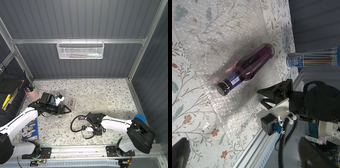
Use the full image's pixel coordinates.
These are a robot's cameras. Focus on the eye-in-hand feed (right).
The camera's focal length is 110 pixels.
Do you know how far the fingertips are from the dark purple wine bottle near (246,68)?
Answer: About 18 cm.
